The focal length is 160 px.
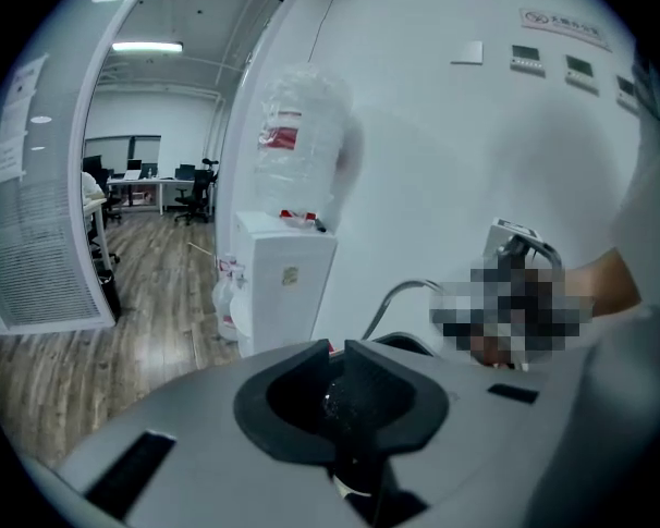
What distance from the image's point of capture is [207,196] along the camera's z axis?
2761 millimetres

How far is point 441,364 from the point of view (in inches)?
2.36

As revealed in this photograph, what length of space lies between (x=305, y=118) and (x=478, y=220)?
0.46 m

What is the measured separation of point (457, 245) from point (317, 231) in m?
0.39

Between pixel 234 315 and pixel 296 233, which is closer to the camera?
pixel 296 233

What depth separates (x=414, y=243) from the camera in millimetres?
372

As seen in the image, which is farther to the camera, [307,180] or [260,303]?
[260,303]

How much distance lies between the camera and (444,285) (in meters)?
0.33

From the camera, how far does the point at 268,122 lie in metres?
0.34

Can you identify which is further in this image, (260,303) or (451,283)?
(260,303)

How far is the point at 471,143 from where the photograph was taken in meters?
0.23

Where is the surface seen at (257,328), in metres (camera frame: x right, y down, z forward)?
(-0.241, 0.214, 0.506)

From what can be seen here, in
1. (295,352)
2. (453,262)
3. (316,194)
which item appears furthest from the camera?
(316,194)

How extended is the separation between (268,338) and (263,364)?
574 mm

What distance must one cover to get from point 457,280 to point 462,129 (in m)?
0.34

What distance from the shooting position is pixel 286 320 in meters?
0.58

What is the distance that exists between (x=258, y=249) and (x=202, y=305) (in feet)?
3.87

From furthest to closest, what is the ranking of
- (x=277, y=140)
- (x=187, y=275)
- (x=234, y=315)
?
(x=187, y=275) > (x=234, y=315) > (x=277, y=140)

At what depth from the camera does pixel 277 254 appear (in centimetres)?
43.3

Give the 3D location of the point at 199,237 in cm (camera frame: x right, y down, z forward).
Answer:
(-202.2, -39.5, 216.9)

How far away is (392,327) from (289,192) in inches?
18.65

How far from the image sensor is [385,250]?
436mm

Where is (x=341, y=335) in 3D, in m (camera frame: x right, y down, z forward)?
(0.043, 0.277, 0.603)
